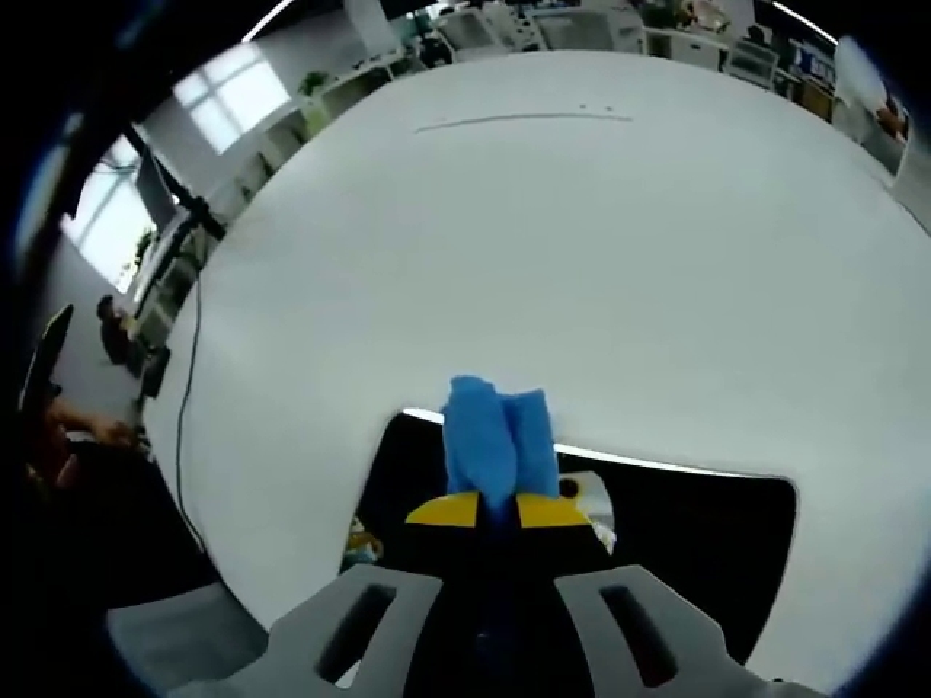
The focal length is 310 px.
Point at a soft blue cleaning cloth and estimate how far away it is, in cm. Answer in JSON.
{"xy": [496, 435], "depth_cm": 11.0}
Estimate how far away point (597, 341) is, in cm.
15.3
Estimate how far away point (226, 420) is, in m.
0.207
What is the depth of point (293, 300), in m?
0.242
